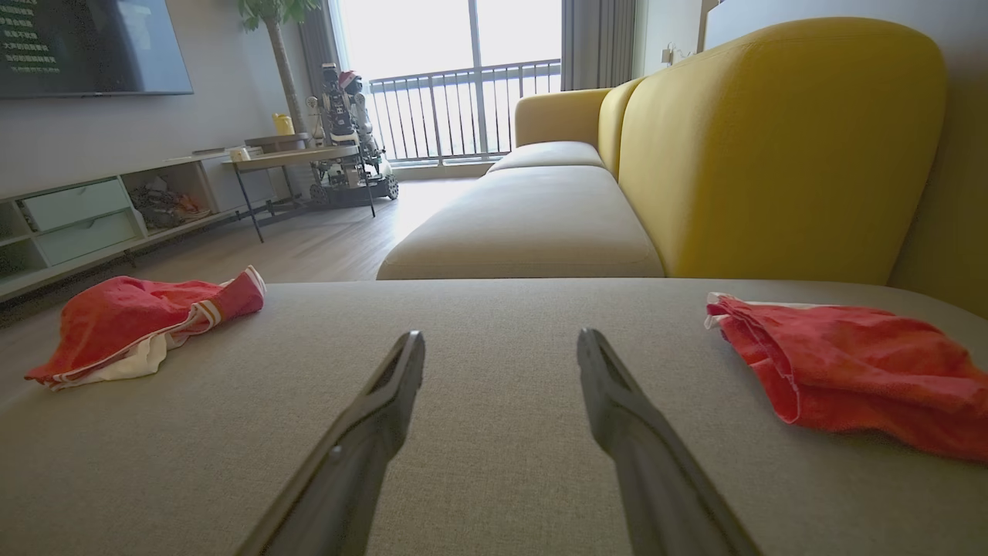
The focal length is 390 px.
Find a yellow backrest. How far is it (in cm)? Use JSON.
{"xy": [780, 136], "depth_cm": 49.5}
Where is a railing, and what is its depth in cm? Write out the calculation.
Location: (441, 113)
Edges: (462, 69), (471, 158)
Apparent span = √((471 - 462)² + (158 - 69)²) = 89 px
Actual span ≈ 79.1 cm
Depth = focal length × actual span / apparent span = 390 × 79.1 / 89 = 346.6 cm
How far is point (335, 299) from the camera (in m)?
0.489
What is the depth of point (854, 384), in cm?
22.0
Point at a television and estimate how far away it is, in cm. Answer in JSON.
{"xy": [83, 47], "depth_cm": 178.1}
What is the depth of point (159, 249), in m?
2.308
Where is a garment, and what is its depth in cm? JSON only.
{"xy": [859, 369], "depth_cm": 22.9}
